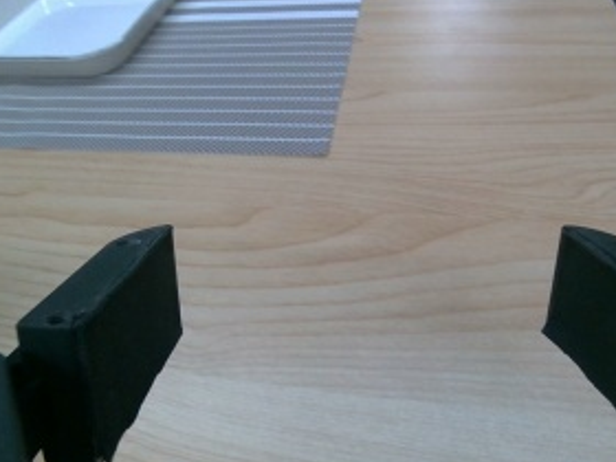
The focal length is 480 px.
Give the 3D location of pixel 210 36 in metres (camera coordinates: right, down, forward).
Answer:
(-0.072, -0.143, 0.350)

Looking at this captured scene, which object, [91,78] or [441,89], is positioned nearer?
[441,89]

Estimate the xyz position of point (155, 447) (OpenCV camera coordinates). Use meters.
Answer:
(-0.052, 0.074, 0.166)

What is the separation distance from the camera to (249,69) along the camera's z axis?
12.37 inches

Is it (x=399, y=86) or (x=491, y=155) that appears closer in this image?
(x=491, y=155)

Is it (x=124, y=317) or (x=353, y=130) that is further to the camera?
(x=353, y=130)

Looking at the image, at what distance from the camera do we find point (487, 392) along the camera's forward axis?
164 millimetres

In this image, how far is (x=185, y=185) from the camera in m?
0.249

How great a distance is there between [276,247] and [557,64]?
0.205 m

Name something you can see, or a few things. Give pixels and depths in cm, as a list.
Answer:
- placemat [223, 80]: 30.9 cm
- dish [60, 18]: 39.9 cm

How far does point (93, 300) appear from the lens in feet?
0.232

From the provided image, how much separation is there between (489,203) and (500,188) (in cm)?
1.2

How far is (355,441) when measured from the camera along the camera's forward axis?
0.523 feet

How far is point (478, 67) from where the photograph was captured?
0.285 metres

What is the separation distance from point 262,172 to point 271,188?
0.042 feet

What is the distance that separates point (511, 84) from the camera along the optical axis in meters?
0.271

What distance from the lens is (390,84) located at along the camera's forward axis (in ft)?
0.932

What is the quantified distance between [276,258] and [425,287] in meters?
0.066
